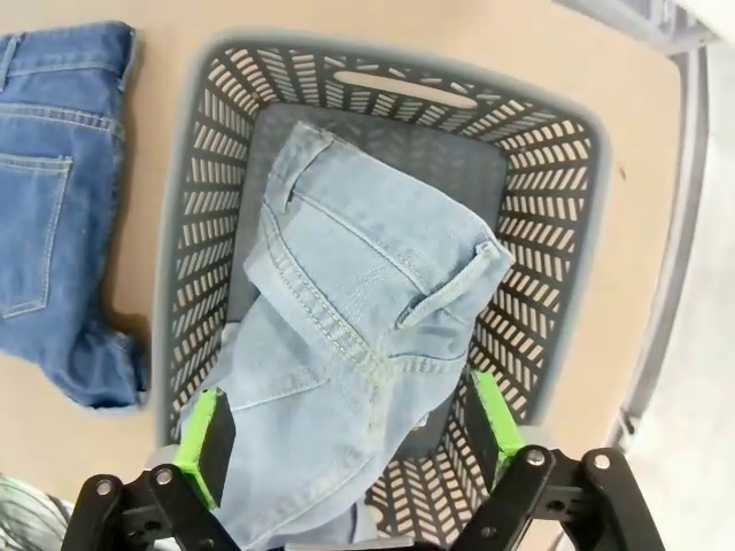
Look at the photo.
The distance from the camera to the pale jeans seen at (x=358, y=308) is 18.0 cm.
Of the spot at (x=279, y=86) and the spot at (x=401, y=515), the one in front from the camera's view is the spot at (x=279, y=86).
The spot at (x=561, y=309) is at a depth of 21.7 cm.
Of the spot at (x=153, y=121) and the spot at (x=633, y=509), the one in front from the camera's view is the spot at (x=633, y=509).
Given the spot at (x=693, y=230) and the spot at (x=53, y=255), the farther one from the lens is the spot at (x=693, y=230).
